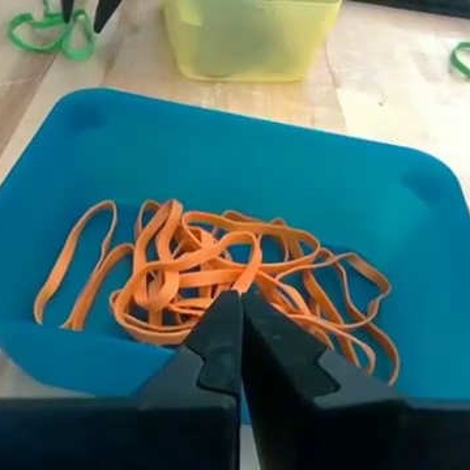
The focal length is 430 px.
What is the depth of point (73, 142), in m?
0.208
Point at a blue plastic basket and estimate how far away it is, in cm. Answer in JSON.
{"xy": [125, 148], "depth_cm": 22.0}
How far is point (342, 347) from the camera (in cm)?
19.4
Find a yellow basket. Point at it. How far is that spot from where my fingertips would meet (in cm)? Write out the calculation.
Where the fingertips would meet: at (243, 310), depth ≈ 10.9 cm
Yellow basket: at (242, 39), depth ≈ 33.0 cm
Forward = object depth − fingertip depth = 33.0 − 10.9 = 22.1 cm
Right of the fingertips ≈ 2.1 cm
Down from the fingertips ≈ -17.3 cm
Distance = √(forward² + right² + down²) = √(22.1² + 2.1² + (-17.3)²) = 28.1 cm
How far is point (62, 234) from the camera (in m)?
0.218
